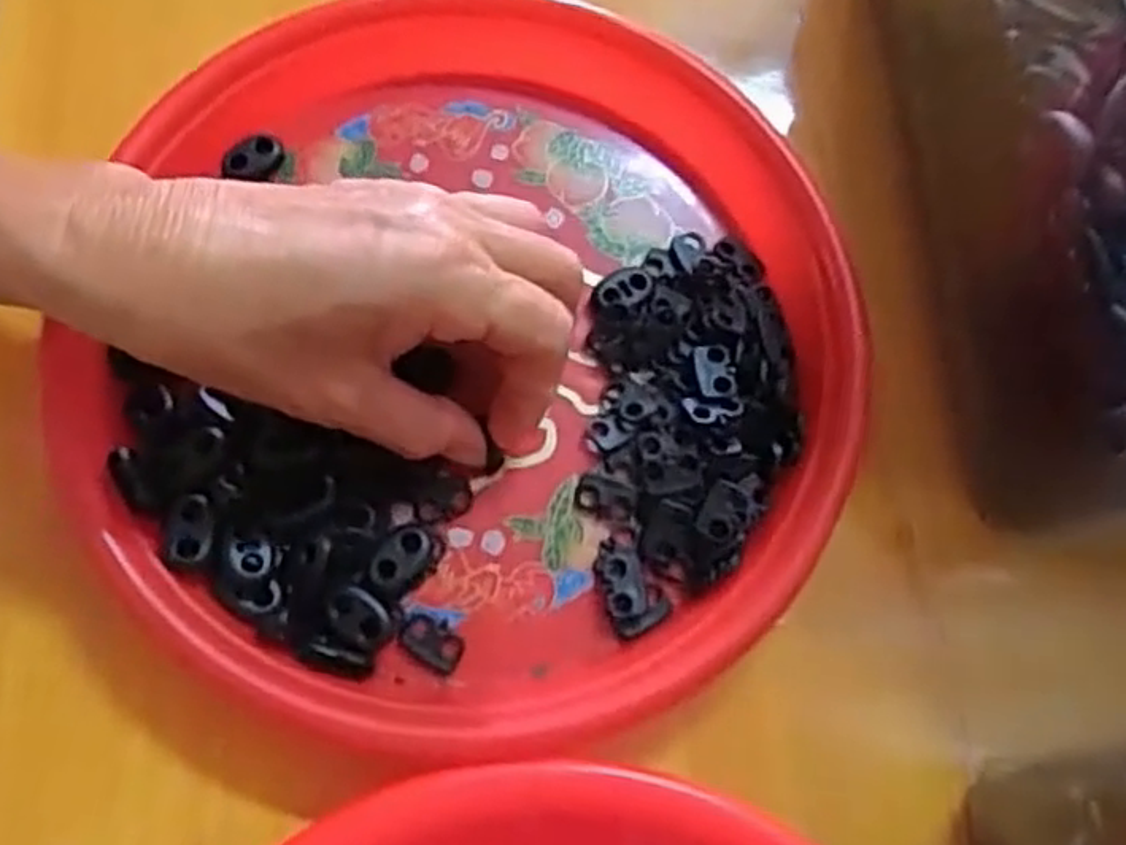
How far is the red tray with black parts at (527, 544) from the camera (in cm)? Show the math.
Opposite edges: (43, 374), (869, 374)
True size ≈ 25.7 cm
Size in the image = 869 − 43 = 826 px
Focal length ≈ 1000 px
Depth = focal length × true size ÷ size in the image = 1000 × 25.7 ÷ 826 = 31.1 cm
